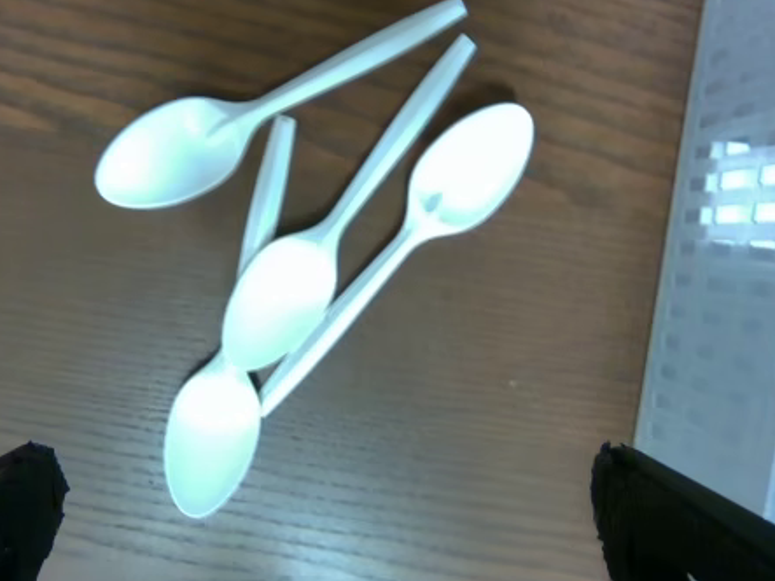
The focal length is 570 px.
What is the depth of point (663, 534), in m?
0.077
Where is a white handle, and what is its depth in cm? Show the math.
Pixel: (300, 363)
Endpoints: (261, 406), (413, 233)
Apparent size = √((413 − 261)² + (406 − 233)²) = 230 px
True size ≈ 9.8 cm
Distance from the camera = focal length × true size / apparent size = 570 × 9.8 / 230 = 24.3 cm
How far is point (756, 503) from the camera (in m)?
0.183
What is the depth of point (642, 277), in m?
0.256
